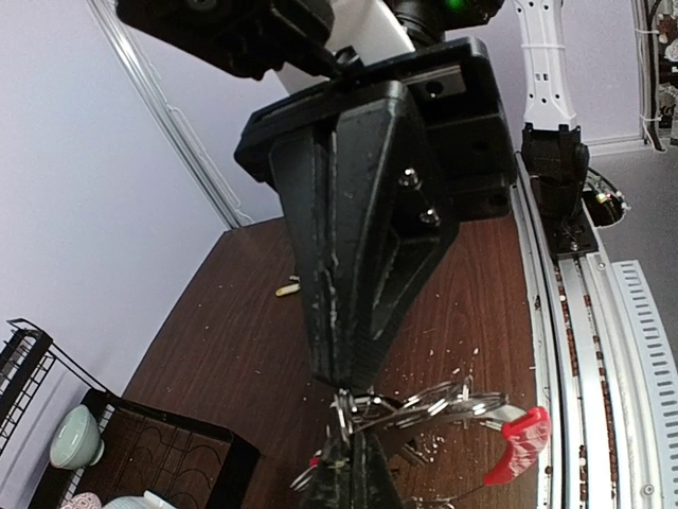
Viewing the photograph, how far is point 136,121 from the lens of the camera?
68.7 centimetres

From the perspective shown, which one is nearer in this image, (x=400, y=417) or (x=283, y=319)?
(x=400, y=417)

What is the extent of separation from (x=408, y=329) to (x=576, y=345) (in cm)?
20.8

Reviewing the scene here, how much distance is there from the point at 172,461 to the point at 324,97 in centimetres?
49.0

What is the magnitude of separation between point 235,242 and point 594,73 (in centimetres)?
85.3

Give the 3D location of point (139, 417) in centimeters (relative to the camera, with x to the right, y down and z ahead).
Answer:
(-34.8, 25.2, 48.3)

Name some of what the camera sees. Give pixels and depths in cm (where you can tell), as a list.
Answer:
- bench (245, 339): 55.2 cm
- dangling red clip (519, 446): 10.3 cm
- keyring (424, 407)

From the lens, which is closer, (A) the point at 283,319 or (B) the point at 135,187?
(A) the point at 283,319

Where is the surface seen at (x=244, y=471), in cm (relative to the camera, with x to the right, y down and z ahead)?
(-11.6, 22.8, 33.7)

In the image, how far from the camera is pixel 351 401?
0.10 meters

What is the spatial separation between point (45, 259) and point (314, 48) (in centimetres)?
67.3

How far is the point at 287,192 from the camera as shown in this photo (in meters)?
0.11

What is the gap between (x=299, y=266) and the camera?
101 mm

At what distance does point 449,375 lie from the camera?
0.37 meters

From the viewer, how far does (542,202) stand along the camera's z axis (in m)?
0.46

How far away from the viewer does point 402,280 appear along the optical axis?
0.12 meters

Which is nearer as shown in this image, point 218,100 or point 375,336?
point 375,336

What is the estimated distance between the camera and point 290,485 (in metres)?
0.33
